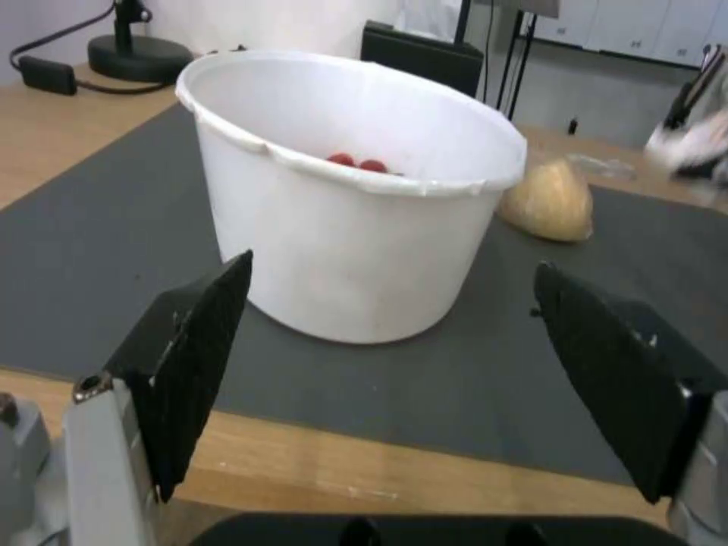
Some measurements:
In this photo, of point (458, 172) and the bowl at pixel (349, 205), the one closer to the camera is the bowl at pixel (349, 205).
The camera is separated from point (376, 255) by 19.0cm.
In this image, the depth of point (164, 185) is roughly 33.2cm.
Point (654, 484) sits 8.1cm from the camera.
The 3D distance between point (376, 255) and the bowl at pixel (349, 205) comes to 2.8cm.
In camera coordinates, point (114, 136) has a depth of 39.4cm.
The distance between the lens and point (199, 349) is 9.2cm.
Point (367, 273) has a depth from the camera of 19.6cm.
